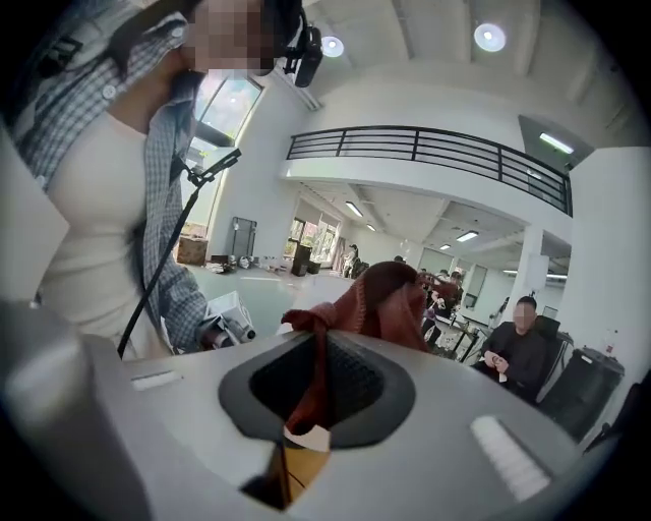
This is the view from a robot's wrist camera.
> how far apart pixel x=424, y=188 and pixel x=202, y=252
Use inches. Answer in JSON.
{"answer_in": 158.9}
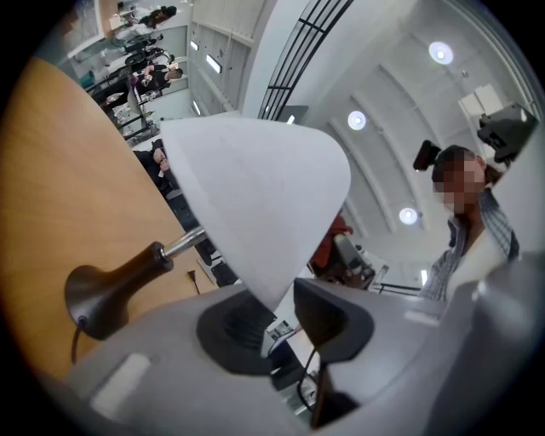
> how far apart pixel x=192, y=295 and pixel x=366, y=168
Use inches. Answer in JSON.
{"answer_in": 208.5}
